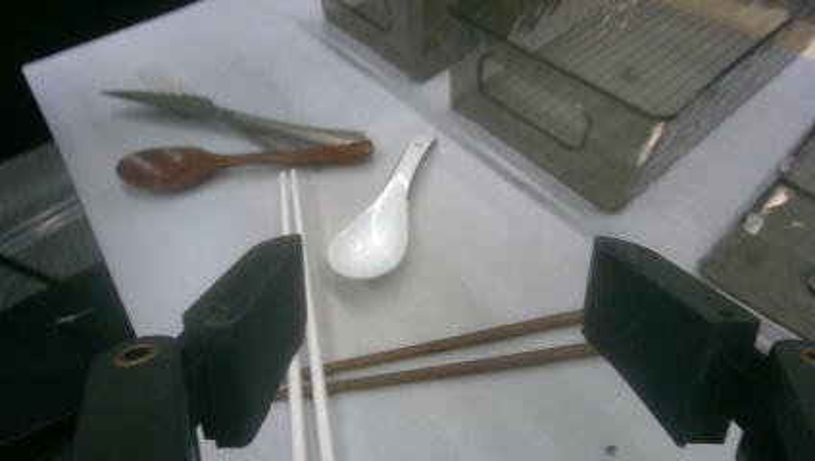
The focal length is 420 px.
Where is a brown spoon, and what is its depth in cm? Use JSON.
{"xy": [168, 168], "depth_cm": 29.2}
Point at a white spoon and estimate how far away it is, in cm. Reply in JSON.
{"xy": [366, 252], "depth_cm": 24.0}
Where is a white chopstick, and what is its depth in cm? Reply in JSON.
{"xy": [300, 425], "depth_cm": 20.1}
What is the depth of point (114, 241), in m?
0.276
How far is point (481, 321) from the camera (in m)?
0.225
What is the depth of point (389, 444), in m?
0.194
